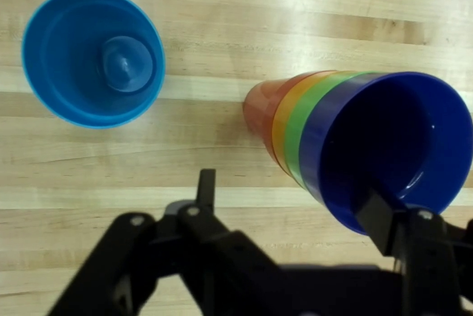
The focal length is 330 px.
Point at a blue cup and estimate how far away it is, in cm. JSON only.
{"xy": [388, 131], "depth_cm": 22.2}
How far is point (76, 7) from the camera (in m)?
0.227
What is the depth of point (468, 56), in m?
0.420
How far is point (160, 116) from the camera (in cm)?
37.7
